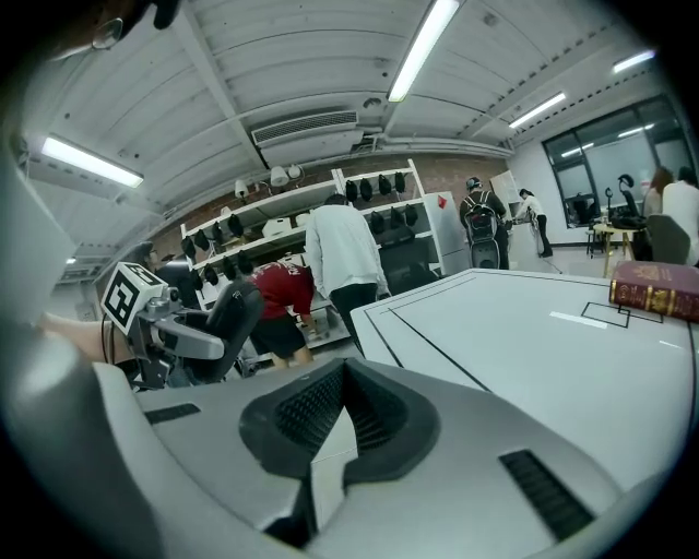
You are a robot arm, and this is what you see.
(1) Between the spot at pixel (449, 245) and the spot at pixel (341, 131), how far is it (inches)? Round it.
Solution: They're about 83 inches apart.
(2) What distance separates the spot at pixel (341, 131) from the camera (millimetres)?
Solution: It's 1770 millimetres away.
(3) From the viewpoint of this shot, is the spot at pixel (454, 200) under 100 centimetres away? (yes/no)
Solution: no
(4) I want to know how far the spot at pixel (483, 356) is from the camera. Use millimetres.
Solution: It's 196 millimetres away.
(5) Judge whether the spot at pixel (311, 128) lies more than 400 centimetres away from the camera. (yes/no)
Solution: no
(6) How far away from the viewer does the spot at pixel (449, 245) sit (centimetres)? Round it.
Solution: I'd say 202 centimetres.
